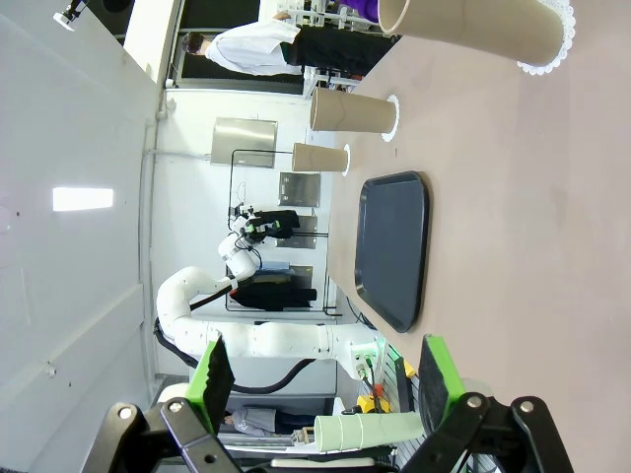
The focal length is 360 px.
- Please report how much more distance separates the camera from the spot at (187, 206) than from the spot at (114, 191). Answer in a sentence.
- That's about 1.1 meters.
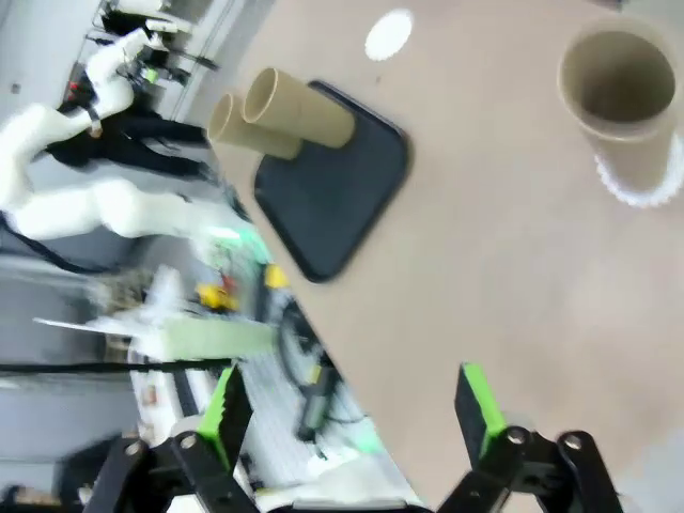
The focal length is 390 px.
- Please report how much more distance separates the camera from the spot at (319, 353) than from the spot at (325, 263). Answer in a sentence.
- That's about 0.2 meters.
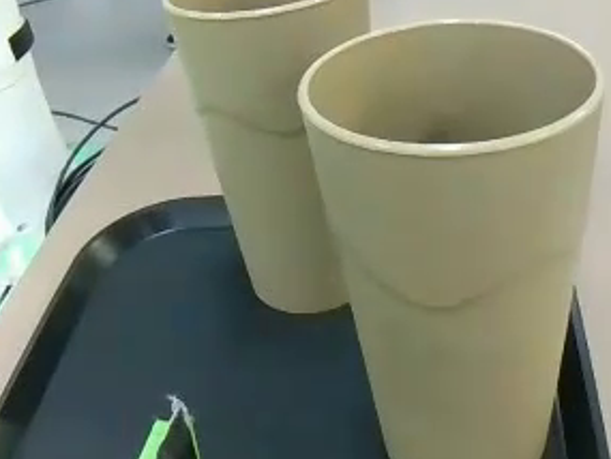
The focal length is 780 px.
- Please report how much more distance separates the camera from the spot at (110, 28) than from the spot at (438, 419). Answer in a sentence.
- That's about 3.2 meters.
